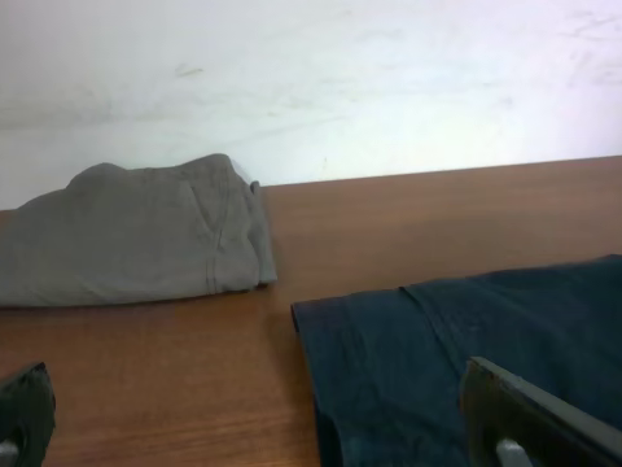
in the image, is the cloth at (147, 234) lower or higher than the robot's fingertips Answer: Higher.
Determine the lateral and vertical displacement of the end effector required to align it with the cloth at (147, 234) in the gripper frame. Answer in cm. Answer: 12.3 centimeters left / 13.0 centimeters down.
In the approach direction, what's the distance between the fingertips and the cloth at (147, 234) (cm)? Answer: About 34.4 centimeters.
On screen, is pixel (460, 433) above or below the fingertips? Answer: Below.
